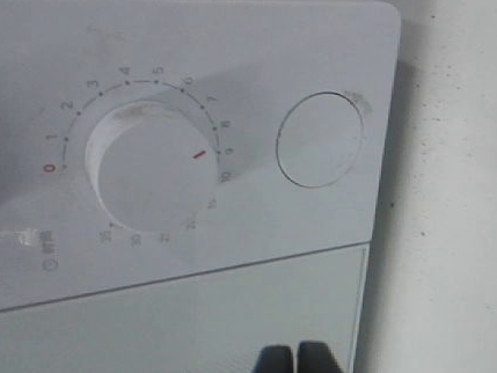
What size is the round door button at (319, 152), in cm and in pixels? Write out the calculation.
Real span: about 3.3 cm
Endpoints: (319, 94), (319, 187)
Span in the image = 187 - 94 = 93 px
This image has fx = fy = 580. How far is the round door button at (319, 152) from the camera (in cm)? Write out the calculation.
Depth = focal length * real span / span in the image = 580 * 3.3 / 93 = 20.6 cm
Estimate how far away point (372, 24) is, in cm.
19.6
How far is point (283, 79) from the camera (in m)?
0.188
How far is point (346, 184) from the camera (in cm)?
21.6
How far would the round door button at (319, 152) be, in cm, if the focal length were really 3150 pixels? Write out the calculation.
Depth = focal length * real span / span in the image = 3150 * 3.3 / 93 = 111.8 cm
